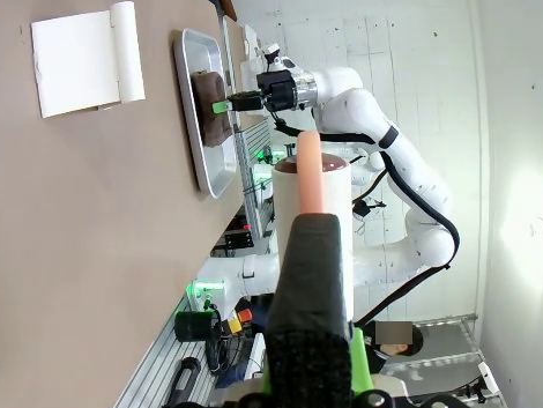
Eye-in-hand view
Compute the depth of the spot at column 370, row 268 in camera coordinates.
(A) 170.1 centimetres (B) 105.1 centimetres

B

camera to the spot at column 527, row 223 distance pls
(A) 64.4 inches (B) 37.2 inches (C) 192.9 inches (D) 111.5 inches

D

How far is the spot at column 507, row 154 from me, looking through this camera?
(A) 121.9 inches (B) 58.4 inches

A

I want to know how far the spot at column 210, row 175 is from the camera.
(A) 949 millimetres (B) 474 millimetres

A

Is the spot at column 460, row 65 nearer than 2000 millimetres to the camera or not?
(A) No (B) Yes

A

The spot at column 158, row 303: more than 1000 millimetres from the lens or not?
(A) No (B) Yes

A

